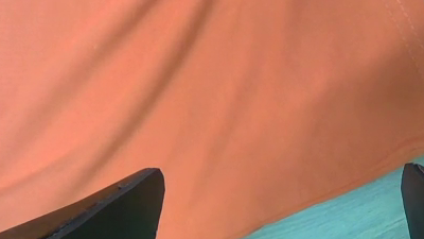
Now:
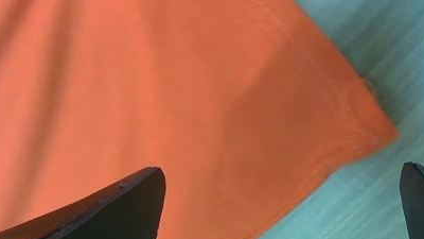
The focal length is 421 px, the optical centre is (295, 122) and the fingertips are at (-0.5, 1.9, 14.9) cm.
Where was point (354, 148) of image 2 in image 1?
out of view
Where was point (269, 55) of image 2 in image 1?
[392, 45]
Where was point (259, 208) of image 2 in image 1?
[342, 171]
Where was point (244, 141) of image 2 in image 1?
[346, 110]
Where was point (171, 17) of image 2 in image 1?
out of view
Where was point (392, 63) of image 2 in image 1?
out of view
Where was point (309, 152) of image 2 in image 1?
[402, 135]
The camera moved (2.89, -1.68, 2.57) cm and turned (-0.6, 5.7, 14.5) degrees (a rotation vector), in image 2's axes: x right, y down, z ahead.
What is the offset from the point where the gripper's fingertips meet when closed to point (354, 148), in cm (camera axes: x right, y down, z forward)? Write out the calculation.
Match in image 1: out of view, so can't triangulate
Depth by eye ~ 19.0 cm
Right of the camera = (x - centre x) * depth / focal length = (354 - 295) * 19.0 / 421 = 2.7 cm
Down from the camera = (y - centre y) * depth / focal length = (148 - 122) * 19.0 / 421 = 1.2 cm
Offset = (right, down, depth) - fingertips = (2.7, 1.2, 19.0) - (-0.5, 1.9, 14.9) = (3.2, -0.7, 4.1) cm
Between the fingers? no
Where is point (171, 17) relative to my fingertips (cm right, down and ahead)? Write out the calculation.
Match in image 1: out of view, so can't triangulate
Depth by eye ~ 18.6 cm
Right of the camera = (x - centre x) * depth / focal length = (171 - 295) * 18.6 / 421 = -5.5 cm
Down from the camera = (y - centre y) * depth / focal length = (17 - 122) * 18.6 / 421 = -4.6 cm
Offset = (right, down, depth) - fingertips = (-5.5, -4.6, 18.6) - (-0.5, 1.9, 14.9) = (-5.0, -6.5, 3.7) cm
Between the fingers? no
